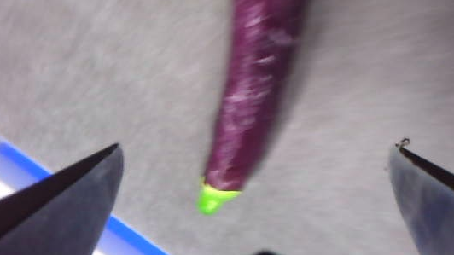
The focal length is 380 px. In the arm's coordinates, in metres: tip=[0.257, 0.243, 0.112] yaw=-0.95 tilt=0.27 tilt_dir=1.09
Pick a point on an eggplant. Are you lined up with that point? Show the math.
Eggplant: at (258, 68)
Where the gripper would land: (277, 108)
Error right in the image ≈ -0.010 m
Error up in the image ≈ 0.023 m
Image right, in the arm's axes = (cos(yaw), sin(yaw)) = (cos(-0.95), sin(-0.95)) = (0.582, -0.813)
Image up, in the arm's axes = (-sin(yaw), cos(yaw)) = (0.813, 0.582)
Move = error right · image right + error up · image up = -0.010 · (0.582, -0.813) + 0.023 · (0.813, 0.582) = (0.013, 0.022) m
New position = tip + move = (0.257, 0.243) + (0.013, 0.022) = (0.270, 0.265) m
Distance to move = √(0.013² + 0.022²) = 0.026 m
Lined up (within 0.02 m)? 0.026 ≥ 0.02, so no
